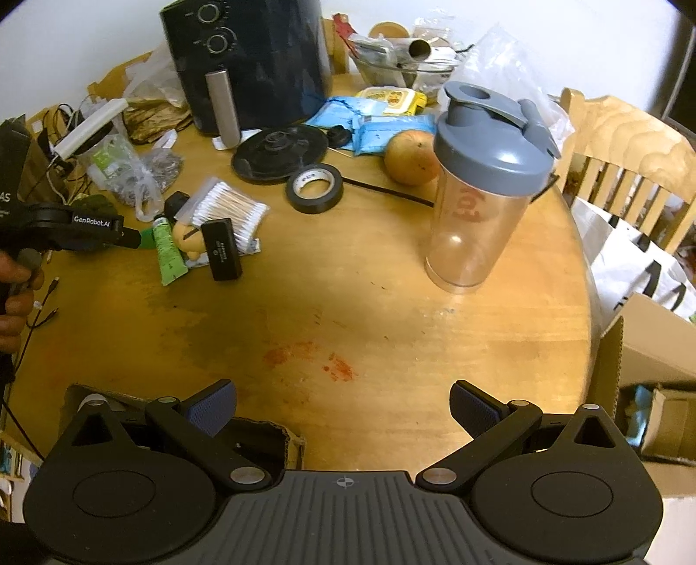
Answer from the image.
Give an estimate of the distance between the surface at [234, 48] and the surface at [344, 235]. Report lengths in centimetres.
34.1

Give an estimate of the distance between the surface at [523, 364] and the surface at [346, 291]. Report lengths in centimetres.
20.0

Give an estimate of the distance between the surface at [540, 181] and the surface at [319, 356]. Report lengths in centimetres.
24.5

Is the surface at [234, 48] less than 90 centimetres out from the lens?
yes

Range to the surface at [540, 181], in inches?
7.6

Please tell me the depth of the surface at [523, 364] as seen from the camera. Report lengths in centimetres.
28.9

